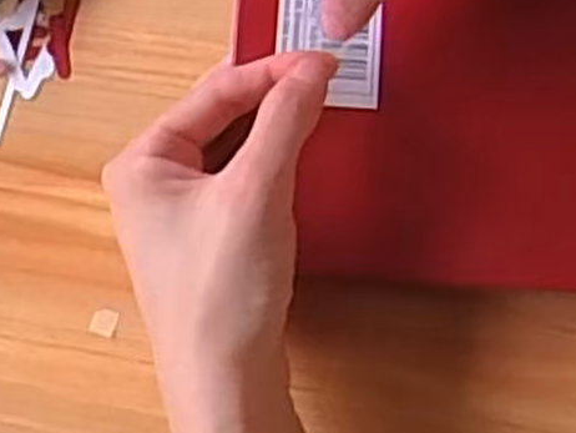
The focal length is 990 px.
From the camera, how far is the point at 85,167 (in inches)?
16.43

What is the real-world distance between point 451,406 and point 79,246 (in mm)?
162

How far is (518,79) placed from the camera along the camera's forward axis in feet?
1.24

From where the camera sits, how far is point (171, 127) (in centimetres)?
34.6

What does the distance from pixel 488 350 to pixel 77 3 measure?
226 millimetres

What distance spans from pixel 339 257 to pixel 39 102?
0.15 meters

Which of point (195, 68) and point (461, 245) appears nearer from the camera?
point (461, 245)

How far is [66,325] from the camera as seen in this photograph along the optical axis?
0.41m

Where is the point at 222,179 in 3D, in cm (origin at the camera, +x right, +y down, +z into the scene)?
(-2.1, -1.2, 32.4)

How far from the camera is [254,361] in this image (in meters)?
0.32

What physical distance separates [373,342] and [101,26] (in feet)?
0.58

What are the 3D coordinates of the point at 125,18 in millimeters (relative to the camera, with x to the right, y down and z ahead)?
(-70, -85, 425)

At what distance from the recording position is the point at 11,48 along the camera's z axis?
430mm

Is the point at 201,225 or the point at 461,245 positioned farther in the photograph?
the point at 461,245

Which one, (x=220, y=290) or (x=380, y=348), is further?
(x=380, y=348)

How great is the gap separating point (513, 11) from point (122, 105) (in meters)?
0.17

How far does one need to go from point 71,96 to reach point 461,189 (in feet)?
0.56

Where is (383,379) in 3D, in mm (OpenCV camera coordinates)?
(36, 62, 384)

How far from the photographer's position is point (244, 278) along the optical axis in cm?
31.5

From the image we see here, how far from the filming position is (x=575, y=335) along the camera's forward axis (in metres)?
0.38

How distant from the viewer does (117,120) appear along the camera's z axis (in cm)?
42.0

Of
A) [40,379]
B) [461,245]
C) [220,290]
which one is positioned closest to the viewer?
[220,290]

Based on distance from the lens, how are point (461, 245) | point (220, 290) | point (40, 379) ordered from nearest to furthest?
point (220, 290) → point (461, 245) → point (40, 379)
